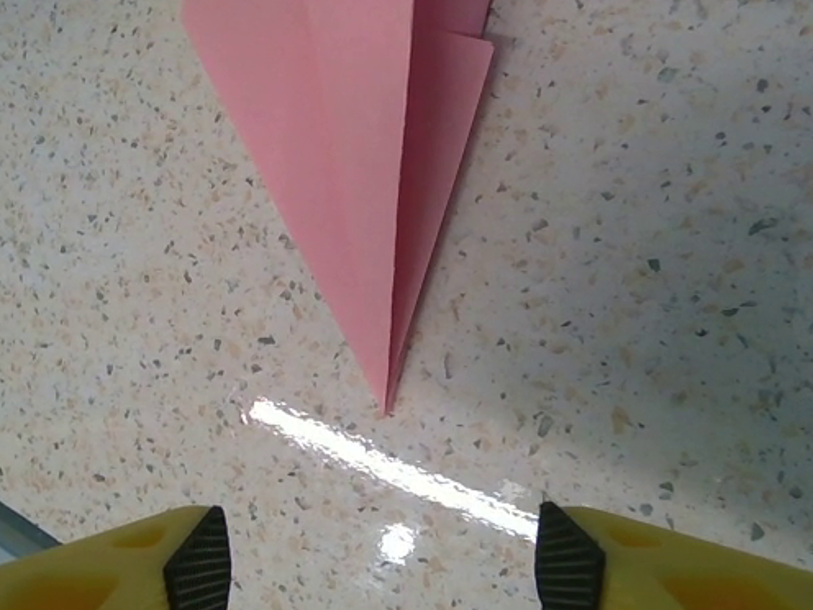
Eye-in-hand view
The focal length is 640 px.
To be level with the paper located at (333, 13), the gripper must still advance 11.2 centimetres.
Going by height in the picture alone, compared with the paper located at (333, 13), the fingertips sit lower.
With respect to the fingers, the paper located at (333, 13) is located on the left.
